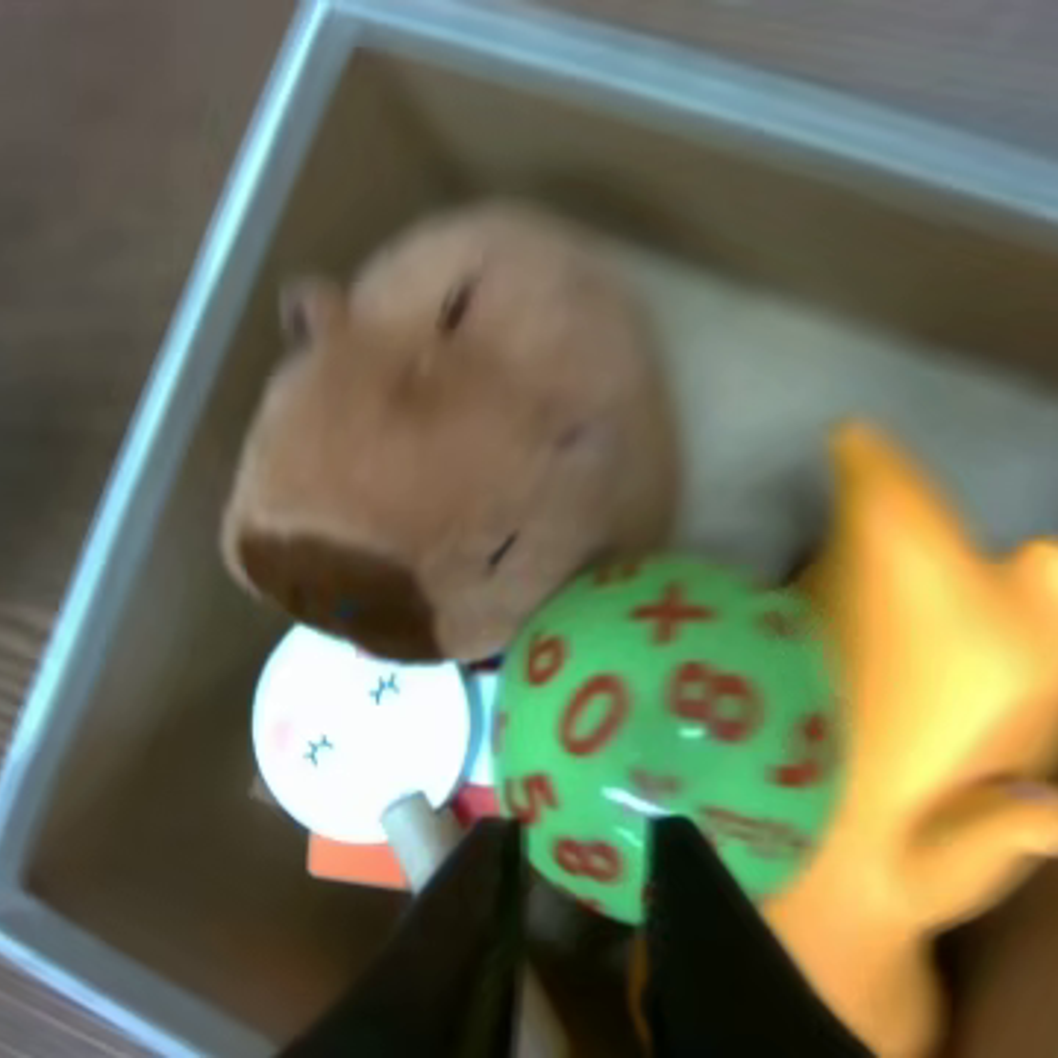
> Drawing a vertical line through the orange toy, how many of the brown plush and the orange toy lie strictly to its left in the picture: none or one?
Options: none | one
one
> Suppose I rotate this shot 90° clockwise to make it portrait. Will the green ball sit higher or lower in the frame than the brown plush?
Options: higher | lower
lower
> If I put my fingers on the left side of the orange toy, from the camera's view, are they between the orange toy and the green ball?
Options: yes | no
yes
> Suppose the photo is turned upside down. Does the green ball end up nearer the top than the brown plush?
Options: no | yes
yes
